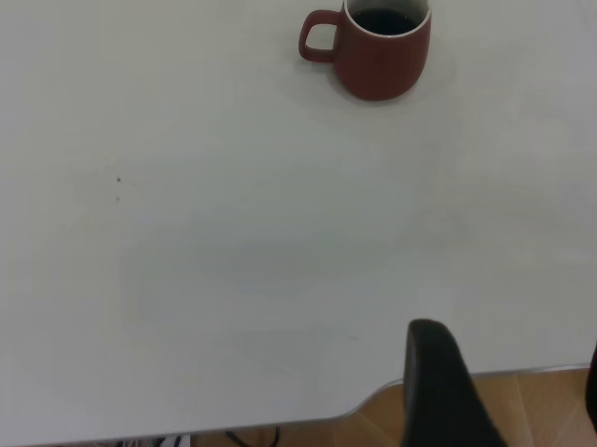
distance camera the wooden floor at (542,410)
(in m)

1.312 meters

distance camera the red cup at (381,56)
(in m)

0.514 meters

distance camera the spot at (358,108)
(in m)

0.573 meters

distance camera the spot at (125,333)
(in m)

0.479 meters

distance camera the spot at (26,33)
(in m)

0.617 meters

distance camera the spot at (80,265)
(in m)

0.505 meters

